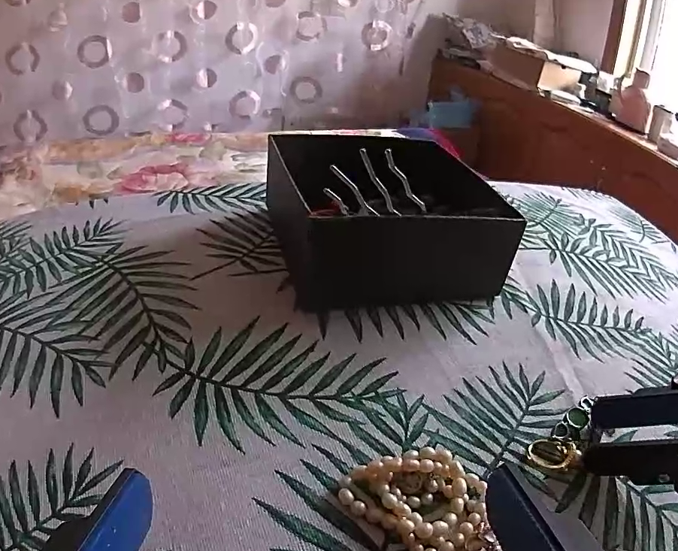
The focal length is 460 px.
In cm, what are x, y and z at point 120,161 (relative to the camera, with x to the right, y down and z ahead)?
(-58.8, -33.1, 114.3)

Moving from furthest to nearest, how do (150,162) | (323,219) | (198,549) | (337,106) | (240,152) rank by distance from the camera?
(337,106)
(240,152)
(150,162)
(323,219)
(198,549)

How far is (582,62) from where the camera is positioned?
5.283ft

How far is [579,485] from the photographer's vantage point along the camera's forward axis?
0.553 feet

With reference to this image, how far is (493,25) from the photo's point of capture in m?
2.077

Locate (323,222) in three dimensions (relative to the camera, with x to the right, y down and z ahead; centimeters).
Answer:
(-0.7, -2.5, 21.3)

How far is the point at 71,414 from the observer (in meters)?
0.169

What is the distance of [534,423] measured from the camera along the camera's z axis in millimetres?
197

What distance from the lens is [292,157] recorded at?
1.024 ft

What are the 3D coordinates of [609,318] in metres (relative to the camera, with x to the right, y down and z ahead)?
(0.185, 0.023, 0.277)

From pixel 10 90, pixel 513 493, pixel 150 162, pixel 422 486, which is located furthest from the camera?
pixel 10 90

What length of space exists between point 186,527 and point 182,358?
86 mm

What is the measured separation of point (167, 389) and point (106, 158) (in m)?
1.170

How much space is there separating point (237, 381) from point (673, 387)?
0.684 ft

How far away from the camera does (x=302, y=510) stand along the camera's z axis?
0.151 meters

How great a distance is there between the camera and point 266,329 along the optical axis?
229 mm

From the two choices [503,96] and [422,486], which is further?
[503,96]

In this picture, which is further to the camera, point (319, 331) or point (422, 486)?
point (319, 331)

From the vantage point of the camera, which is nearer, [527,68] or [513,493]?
[513,493]

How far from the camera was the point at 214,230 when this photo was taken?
306mm

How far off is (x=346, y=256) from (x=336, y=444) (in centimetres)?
9.2

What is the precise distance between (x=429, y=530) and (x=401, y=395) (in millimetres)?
71

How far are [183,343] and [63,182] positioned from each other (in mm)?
1035
